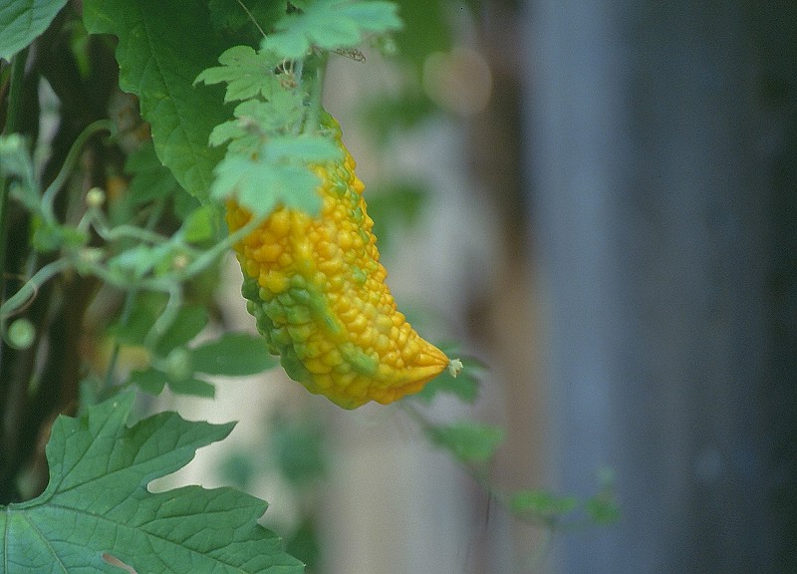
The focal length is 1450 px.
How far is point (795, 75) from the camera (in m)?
0.860
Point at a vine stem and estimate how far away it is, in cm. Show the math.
Position in the image: (71, 164)
Endpoints: (42, 214), (100, 120)
Size in the image = √((100 - 42)² + (214 - 120)²) = 110 px
True size ≈ 5.3 cm
Distance from the camera = focal length · true size / size in the image = 1450 · 5.3 / 110 = 69.9 cm
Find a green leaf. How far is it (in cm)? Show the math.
Position in the image: (276, 174)
Endpoints: (210, 192), (340, 156)
Size in the image = √((340 - 210)² + (192 - 156)²) = 135 px
True size ≈ 4.4 cm
Distance from the camera = focal length · true size / size in the image = 1450 · 4.4 / 135 = 47.3 cm
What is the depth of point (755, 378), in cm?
87.1
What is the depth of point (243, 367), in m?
0.728
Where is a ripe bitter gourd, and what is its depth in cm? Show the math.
Position in the image: (332, 297)
Endpoints: (290, 209), (382, 403)
Size in the image = √((382 - 290)² + (403 - 209)²) = 215 px
True size ≈ 8.0 cm
Distance from the camera = focal length · true size / size in the image = 1450 · 8.0 / 215 = 54.0 cm
